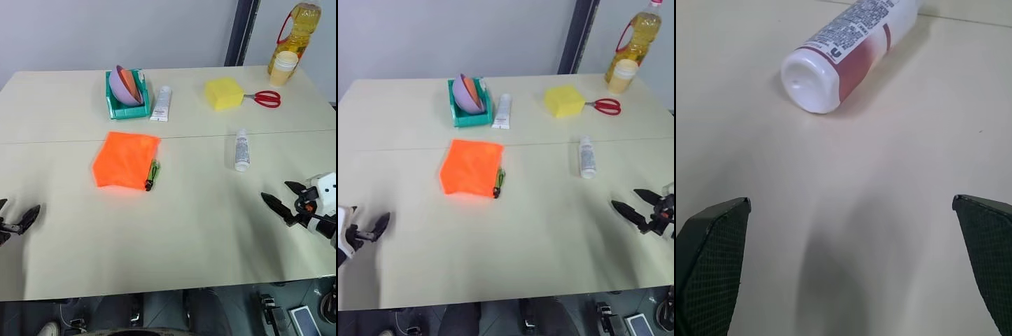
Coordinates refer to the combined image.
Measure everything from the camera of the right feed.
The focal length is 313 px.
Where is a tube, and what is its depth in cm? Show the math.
Location: (846, 51)
Edge pixels: (829, 23), (872, 67)
Apparent size = √((872 - 829)² + (67 - 23)²) = 62 px
Real size ≈ 3.6 cm
Depth = focal length × real size / apparent size = 313 × 3.6 / 62 = 18.2 cm
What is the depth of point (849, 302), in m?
0.13
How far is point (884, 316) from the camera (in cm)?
12.3
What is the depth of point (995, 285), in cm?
7.9
